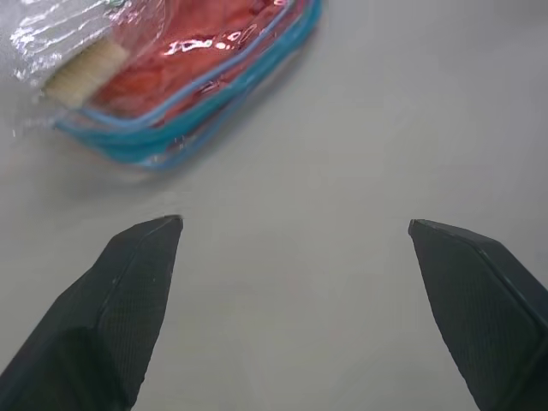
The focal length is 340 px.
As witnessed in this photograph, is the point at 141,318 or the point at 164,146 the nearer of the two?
the point at 141,318

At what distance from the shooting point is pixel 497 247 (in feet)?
0.238

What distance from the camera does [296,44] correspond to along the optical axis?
252 millimetres

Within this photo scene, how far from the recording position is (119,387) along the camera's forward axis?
0.062 meters

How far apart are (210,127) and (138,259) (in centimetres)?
17.1

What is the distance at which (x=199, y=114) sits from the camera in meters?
0.209

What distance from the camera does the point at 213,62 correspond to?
22.3 cm

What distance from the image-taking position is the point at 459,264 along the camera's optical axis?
76 mm

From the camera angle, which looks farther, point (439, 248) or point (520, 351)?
point (439, 248)

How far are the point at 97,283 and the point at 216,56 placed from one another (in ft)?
0.658

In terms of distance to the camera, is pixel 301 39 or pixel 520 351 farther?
pixel 301 39

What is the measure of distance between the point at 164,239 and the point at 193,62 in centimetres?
17.4

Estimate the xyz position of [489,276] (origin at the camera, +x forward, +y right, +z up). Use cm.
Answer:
(6.7, 4.3, -1.4)

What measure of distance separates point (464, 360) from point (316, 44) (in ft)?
0.872

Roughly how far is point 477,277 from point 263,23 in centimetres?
23.5

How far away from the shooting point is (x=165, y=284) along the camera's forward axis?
8.6 cm

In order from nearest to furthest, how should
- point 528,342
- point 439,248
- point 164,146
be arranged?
point 528,342, point 439,248, point 164,146

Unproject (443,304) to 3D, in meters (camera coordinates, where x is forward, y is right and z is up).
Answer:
(0.082, 0.041, -0.024)

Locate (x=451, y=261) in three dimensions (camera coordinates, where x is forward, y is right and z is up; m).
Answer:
(0.079, 0.042, -0.013)

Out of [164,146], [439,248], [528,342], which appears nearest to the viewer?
[528,342]

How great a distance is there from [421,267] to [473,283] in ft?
0.080

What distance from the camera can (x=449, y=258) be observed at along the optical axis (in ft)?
0.263

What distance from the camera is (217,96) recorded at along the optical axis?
214 mm
